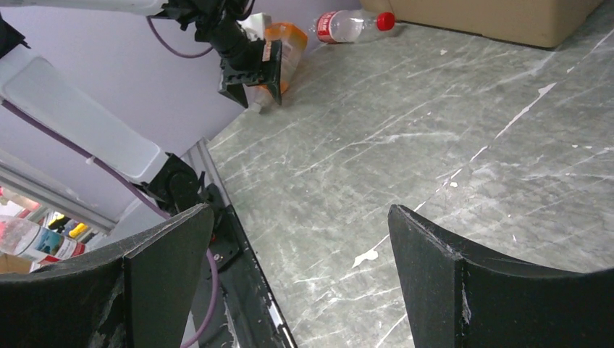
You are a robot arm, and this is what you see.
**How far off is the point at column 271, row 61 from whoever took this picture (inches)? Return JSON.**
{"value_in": 23.1}

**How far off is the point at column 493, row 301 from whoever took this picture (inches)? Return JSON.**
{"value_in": 2.5}

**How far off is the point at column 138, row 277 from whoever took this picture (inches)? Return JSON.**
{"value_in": 3.4}

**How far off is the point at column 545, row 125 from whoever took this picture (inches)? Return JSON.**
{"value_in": 13.8}

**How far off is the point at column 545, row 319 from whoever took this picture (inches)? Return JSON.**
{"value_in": 2.1}

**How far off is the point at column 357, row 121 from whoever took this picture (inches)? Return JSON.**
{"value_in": 20.4}

